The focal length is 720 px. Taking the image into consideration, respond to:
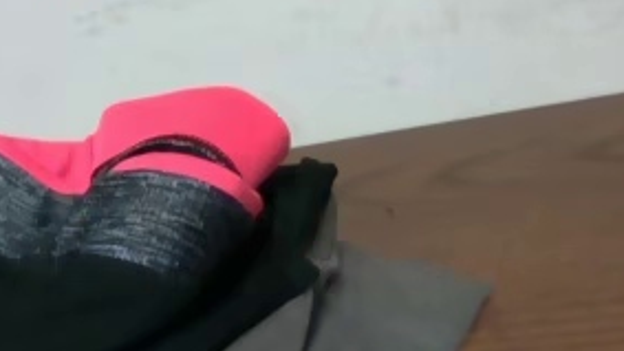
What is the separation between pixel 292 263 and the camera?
31.4 centimetres

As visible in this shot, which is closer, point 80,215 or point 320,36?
point 80,215

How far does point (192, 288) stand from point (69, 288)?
3.9 centimetres

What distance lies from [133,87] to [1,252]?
14.57 inches

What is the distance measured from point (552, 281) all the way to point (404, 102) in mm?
259

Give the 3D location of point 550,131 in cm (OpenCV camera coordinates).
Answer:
(19.3, -3.6, 56.2)

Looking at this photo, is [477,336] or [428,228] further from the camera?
[428,228]

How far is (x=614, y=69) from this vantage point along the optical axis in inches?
23.36

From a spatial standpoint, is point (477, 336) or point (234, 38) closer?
point (477, 336)

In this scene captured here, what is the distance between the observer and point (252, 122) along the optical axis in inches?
12.87

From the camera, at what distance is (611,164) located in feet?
1.624

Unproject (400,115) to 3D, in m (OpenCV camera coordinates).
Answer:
(0.078, -0.050, 0.618)

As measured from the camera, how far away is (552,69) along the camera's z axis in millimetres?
595

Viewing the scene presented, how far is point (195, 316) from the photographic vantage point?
0.880 ft

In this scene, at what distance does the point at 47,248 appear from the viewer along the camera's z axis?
0.258 metres

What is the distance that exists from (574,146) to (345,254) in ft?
0.759

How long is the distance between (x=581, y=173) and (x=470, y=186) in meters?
0.080

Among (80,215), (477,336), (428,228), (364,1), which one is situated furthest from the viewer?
(364,1)

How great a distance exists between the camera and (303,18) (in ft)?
1.922

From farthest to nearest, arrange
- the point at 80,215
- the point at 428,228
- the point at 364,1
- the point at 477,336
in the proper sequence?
the point at 364,1 → the point at 428,228 → the point at 477,336 → the point at 80,215

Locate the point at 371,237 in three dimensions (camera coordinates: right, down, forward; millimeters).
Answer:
(41, 41, 477)

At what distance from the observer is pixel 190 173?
10.36 inches

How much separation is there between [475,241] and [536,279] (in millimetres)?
58
